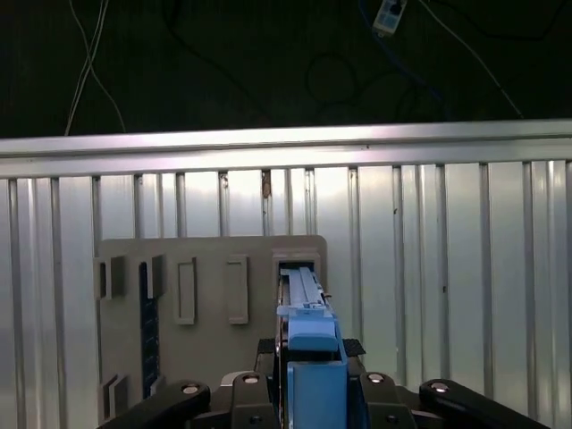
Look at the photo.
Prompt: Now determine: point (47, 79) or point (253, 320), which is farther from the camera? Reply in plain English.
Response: Seen from the camera, of point (47, 79) and point (253, 320) the further one is point (47, 79).

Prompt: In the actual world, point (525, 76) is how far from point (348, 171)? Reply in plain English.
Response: The segment joining point (525, 76) and point (348, 171) has a length of 1130 millimetres.

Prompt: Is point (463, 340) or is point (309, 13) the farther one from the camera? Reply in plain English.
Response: Comparing point (309, 13) and point (463, 340), the more distant object is point (309, 13).

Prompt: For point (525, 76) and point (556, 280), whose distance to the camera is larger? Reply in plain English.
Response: Of point (525, 76) and point (556, 280), the one sitting further away is point (525, 76).

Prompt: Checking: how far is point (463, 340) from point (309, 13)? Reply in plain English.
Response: The distance from point (463, 340) to point (309, 13) is 1122 millimetres.

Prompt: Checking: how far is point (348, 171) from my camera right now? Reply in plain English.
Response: The distance between the lens and point (348, 171) is 325 millimetres.

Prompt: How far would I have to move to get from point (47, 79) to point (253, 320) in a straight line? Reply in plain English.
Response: The distance from point (47, 79) to point (253, 320) is 1267 millimetres.

